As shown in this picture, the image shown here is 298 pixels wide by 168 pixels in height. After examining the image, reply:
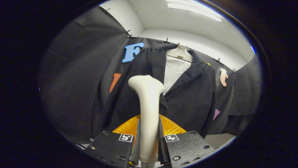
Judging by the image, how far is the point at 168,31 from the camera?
1.287 metres

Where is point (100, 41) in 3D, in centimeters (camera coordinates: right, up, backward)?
(-52.8, 52.2, -50.2)

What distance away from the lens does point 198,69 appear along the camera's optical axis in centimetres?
23.6

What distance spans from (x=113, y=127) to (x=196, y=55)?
47.6 cm

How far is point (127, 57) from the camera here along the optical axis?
0.783m

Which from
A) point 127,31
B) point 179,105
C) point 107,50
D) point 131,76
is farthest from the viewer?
point 127,31

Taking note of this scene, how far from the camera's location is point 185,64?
10.12 inches

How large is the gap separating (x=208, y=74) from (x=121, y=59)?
2.943ft

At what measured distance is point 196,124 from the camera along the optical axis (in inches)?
6.88

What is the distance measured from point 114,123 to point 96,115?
0.780m

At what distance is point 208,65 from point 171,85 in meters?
0.253

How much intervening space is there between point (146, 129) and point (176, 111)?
132mm

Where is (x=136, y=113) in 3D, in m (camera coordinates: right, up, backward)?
(-0.044, -0.095, -0.200)

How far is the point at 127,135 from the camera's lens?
6.0 centimetres

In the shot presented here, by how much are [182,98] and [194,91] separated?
0.052 metres

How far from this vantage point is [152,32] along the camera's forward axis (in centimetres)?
141.3

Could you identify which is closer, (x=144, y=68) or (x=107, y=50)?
(x=144, y=68)

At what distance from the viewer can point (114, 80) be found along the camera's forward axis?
73.2 cm

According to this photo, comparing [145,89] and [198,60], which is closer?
[145,89]

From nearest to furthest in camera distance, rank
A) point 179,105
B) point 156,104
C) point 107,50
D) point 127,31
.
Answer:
point 156,104 < point 179,105 < point 107,50 < point 127,31

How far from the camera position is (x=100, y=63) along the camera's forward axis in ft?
2.086

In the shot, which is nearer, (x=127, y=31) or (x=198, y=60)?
(x=198, y=60)

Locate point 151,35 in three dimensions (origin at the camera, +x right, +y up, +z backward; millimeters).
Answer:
(12, 1303, -1356)
